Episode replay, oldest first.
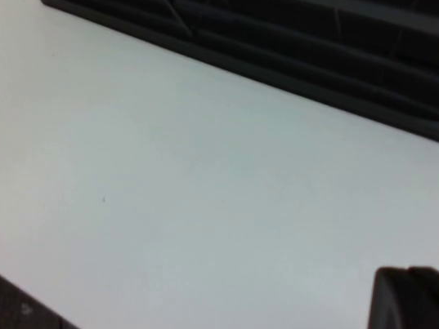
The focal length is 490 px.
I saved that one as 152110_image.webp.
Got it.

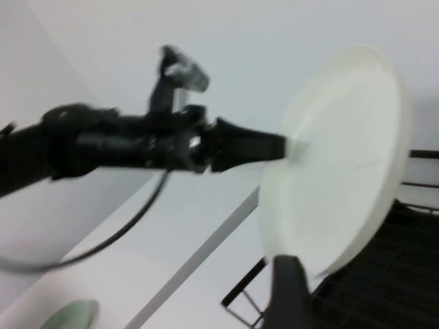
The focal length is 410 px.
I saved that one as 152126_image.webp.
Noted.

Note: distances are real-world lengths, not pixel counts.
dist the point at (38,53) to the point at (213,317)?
90.4 centimeters
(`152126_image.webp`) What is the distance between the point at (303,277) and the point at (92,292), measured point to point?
84.5 centimeters
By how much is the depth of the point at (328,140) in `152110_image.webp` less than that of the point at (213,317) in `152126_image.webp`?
25.3 centimeters
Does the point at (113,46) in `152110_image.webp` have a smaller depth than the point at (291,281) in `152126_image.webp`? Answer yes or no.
no
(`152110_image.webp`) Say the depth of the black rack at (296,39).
32.0 centimeters
